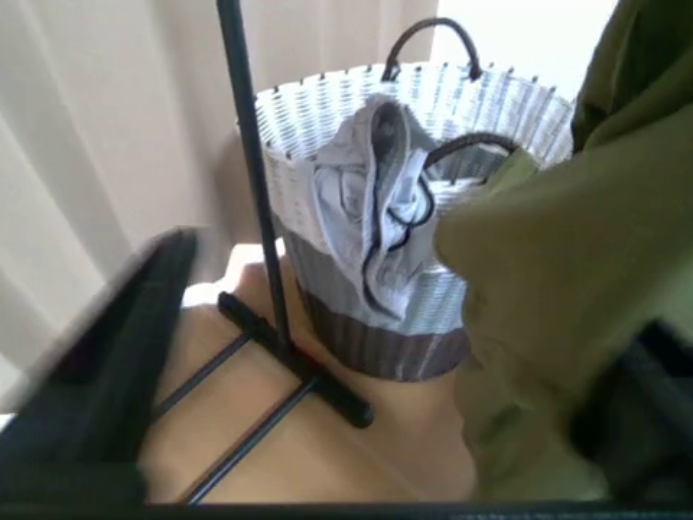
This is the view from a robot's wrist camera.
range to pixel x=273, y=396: 83.9 centimetres
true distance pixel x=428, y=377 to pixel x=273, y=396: 27.8 centimetres
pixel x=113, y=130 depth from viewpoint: 66.7 centimetres
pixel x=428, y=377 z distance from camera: 85.6 centimetres
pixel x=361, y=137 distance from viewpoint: 46.0 centimetres
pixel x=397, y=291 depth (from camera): 54.5 centimetres
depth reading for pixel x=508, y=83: 76.2 centimetres
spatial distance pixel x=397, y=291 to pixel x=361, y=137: 18.1 centimetres
